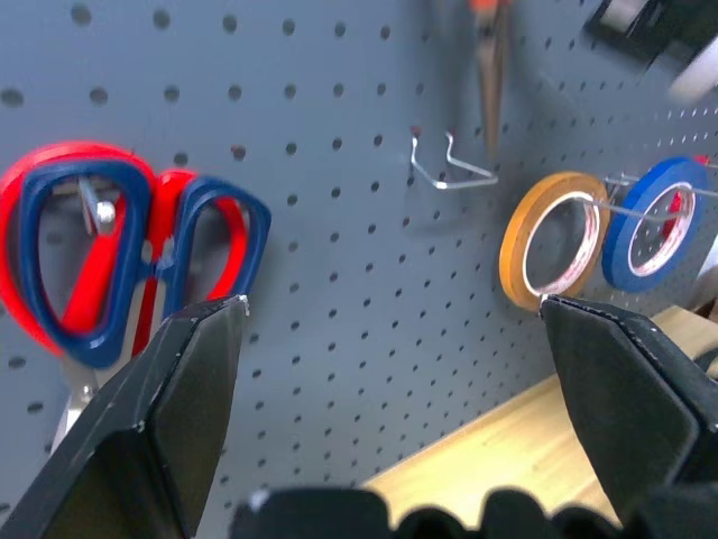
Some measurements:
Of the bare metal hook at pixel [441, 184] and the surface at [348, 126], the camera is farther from the bare metal hook at pixel [441, 184].
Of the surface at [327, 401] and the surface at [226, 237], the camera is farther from the surface at [327, 401].
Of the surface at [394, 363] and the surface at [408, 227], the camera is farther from the surface at [394, 363].
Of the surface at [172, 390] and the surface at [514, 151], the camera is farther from the surface at [514, 151].
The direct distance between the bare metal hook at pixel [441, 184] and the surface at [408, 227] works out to three centimetres.
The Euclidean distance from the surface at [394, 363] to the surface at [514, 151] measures seventeen centimetres.
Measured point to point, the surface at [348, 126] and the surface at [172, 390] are seventeen centimetres apart.
